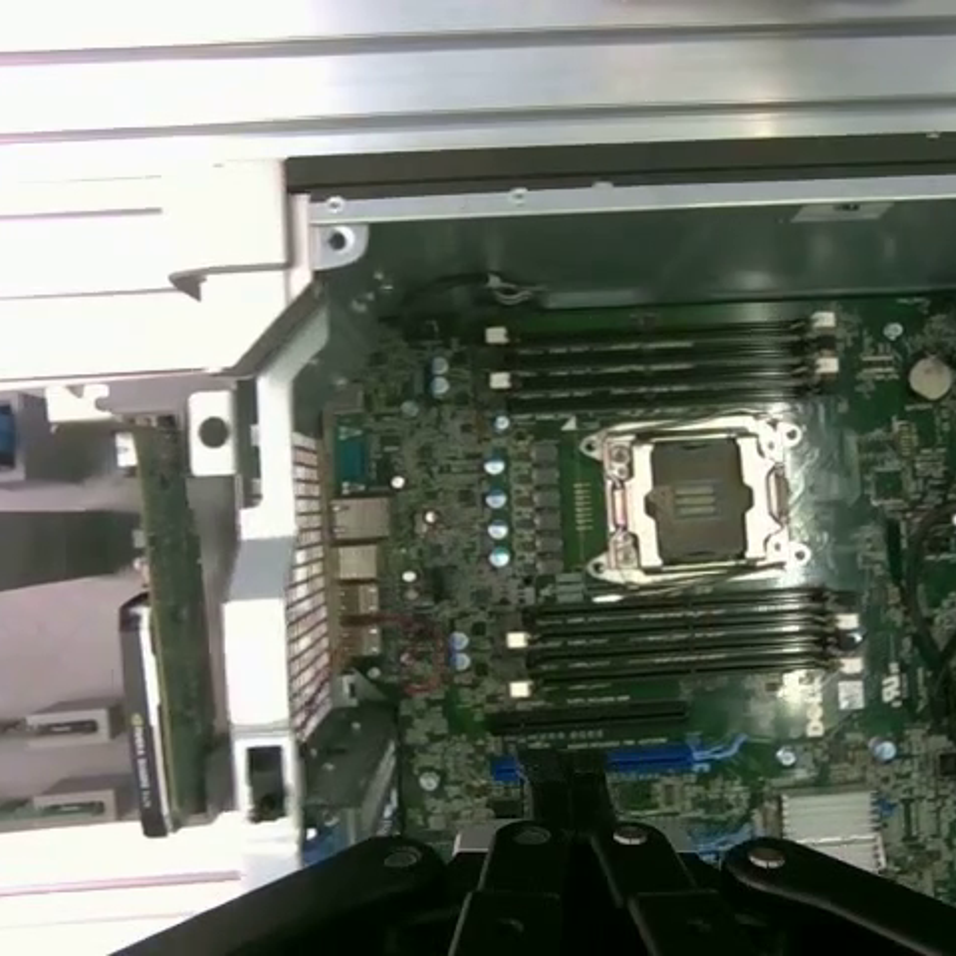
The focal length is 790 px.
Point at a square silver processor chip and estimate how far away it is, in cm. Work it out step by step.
Pixel: (698, 488)
Opposite edges: (607, 506), (788, 492)
Apparent size = √((788 - 607)² + (506 - 492)²) = 182 px
True size ≈ 8.4 cm
Distance = focal length · true size / apparent size = 790 · 8.4 / 182 = 36.5 cm
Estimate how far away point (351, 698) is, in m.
0.332
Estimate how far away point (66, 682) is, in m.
0.363
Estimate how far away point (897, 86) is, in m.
0.381
